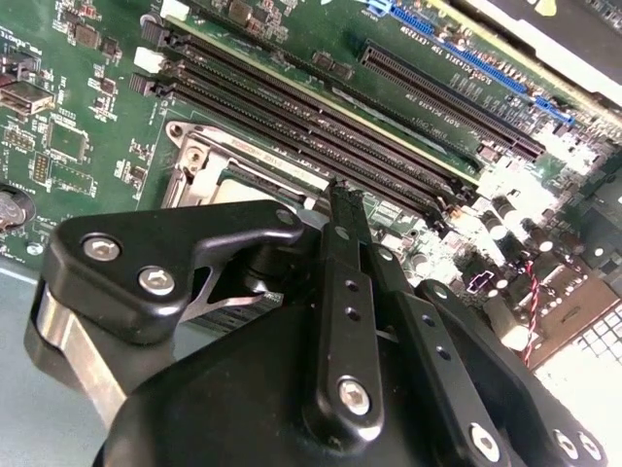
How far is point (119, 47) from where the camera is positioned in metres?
0.157

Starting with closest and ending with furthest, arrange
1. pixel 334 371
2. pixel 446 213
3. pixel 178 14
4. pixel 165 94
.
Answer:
pixel 334 371
pixel 178 14
pixel 165 94
pixel 446 213

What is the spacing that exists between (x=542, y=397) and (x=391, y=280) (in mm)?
45

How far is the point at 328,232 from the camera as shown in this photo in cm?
12.0

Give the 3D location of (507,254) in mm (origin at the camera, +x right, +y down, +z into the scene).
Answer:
(102, 12, 197)

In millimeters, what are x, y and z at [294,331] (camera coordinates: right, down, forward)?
(-3, 21, 81)

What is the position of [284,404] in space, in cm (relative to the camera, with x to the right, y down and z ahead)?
(-0.4, 2.9, 6.4)

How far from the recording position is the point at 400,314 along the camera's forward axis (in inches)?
3.67

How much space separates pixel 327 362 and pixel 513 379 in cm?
5.3

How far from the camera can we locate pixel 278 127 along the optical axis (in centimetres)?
17.2

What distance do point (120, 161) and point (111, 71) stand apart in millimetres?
42

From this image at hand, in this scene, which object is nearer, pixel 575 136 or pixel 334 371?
pixel 334 371

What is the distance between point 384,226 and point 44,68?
16.9 cm

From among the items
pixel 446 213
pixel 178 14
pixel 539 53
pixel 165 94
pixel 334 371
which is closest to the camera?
pixel 334 371

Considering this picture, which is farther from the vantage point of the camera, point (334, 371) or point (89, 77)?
point (89, 77)

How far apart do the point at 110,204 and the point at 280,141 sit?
3.82 inches

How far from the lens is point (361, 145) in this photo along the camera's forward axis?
17.6 cm

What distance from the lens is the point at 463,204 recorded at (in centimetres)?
17.9

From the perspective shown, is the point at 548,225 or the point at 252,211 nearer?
the point at 252,211

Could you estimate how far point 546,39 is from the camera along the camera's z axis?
0.088 m

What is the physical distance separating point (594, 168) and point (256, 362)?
0.187 m

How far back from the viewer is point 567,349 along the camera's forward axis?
187mm

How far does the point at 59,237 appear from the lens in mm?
69
